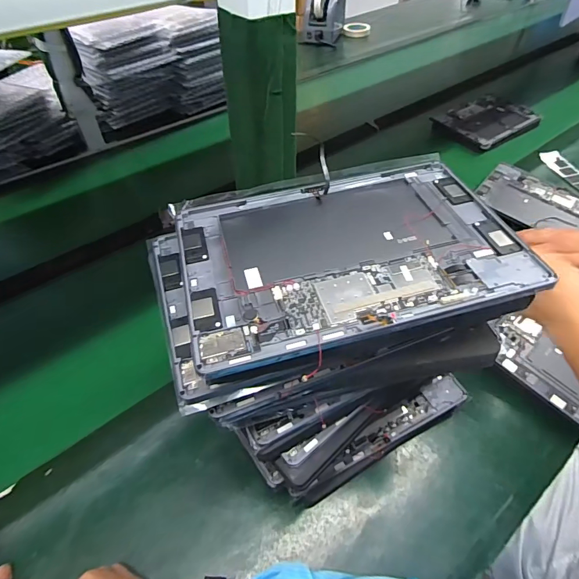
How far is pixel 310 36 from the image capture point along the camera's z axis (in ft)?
4.360

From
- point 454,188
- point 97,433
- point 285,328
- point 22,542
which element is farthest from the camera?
point 97,433

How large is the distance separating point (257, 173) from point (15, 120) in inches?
27.00

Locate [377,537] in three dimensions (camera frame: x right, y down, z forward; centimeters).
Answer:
(9.5, 26.7, 41.7)

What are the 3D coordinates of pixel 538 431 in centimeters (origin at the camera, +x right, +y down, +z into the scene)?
(31.9, 18.1, 49.7)

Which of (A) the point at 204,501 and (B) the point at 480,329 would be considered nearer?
(B) the point at 480,329

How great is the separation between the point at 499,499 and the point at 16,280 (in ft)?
2.719

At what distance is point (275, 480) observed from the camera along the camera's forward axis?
0.381 m

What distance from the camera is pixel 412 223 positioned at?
1.065ft

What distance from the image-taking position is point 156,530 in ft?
1.381

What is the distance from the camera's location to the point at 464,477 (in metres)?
0.469

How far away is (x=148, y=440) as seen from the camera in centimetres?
47.3

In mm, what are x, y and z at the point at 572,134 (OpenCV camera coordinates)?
(689, -377, 943)

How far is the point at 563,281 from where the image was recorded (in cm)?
42.6

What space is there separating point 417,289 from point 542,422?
37.3 cm

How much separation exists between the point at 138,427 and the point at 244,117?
382mm

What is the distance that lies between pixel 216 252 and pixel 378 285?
13.0 centimetres

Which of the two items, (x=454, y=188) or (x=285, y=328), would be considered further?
(x=454, y=188)

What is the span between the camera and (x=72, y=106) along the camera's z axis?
0.809 meters

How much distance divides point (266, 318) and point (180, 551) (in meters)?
0.314

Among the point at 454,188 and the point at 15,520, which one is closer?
the point at 454,188

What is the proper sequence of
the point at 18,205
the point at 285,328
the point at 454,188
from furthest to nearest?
1. the point at 18,205
2. the point at 454,188
3. the point at 285,328

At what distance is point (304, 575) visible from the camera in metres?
0.352
